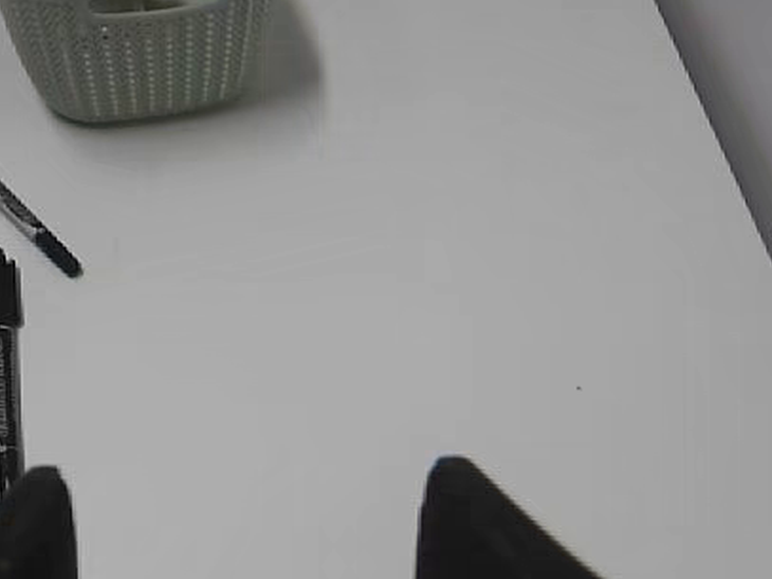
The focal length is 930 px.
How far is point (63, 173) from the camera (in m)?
0.492
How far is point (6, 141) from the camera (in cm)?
50.5
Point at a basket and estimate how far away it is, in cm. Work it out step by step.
Position in the image: (133, 14)
Endpoints: (6, 20), (266, 20)
Apparent size = 266 - 6 = 260 px
True size ≈ 13.1 cm
Distance = focal length · true size / apparent size = 930 · 13.1 / 260 = 46.9 cm
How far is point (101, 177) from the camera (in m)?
0.492
